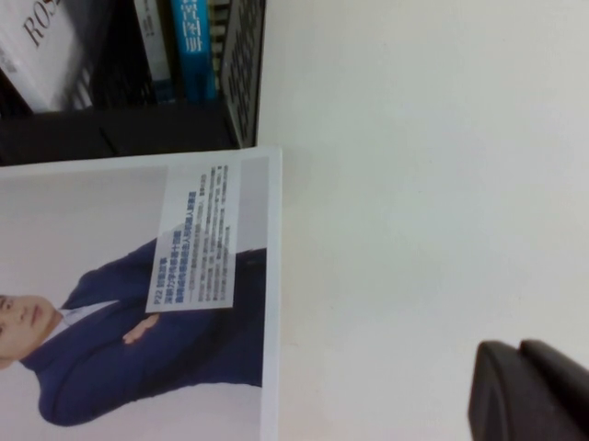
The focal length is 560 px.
Input: From where this photo was taken, how far away is the spot at [150, 228]? (in m)
Output: 0.354 m.
Input: How far does the camera sit from the spot at [47, 92]? (in m)
Output: 0.356 m.
Input: Of the spot at [408, 281] and the spot at [337, 147], which sits deeper in the scene?
Output: The spot at [337, 147].
Input: Of the two, the spot at [218, 425] and the spot at [243, 54], which is closest to the camera?
Output: The spot at [218, 425].
